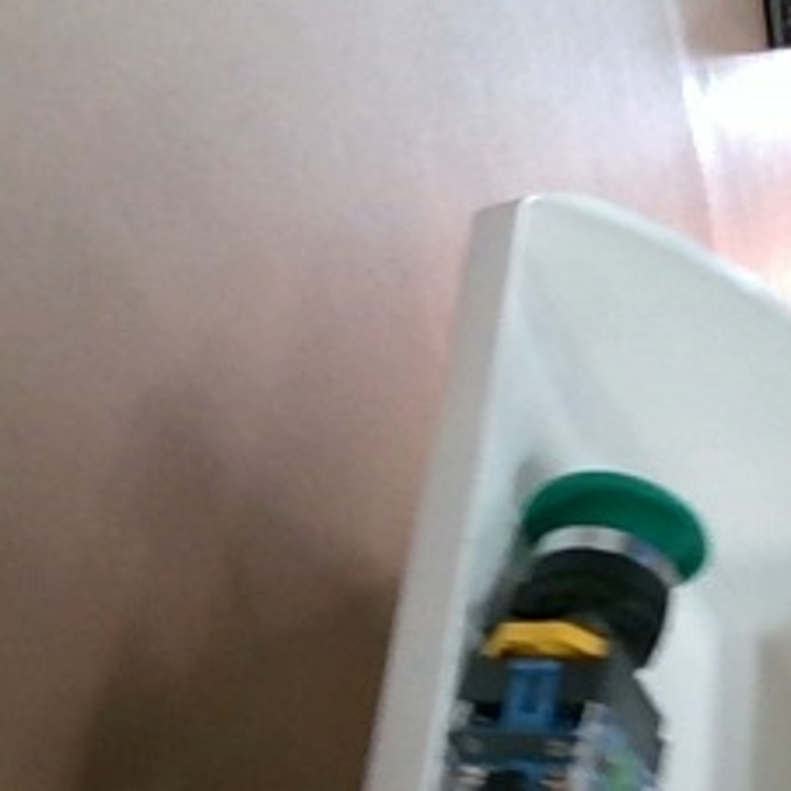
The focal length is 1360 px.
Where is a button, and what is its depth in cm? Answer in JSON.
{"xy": [568, 698], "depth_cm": 23.2}
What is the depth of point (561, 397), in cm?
30.2
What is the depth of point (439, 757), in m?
0.23
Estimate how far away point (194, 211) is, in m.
0.32
